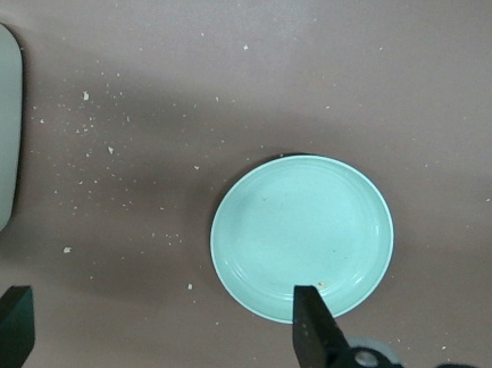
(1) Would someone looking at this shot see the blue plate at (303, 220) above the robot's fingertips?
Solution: yes
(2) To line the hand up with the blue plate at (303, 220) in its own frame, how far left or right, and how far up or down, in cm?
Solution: right 13.6; down 7.1
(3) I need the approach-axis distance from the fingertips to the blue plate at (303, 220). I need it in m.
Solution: 0.329
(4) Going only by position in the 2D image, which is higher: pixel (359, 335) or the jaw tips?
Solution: the jaw tips
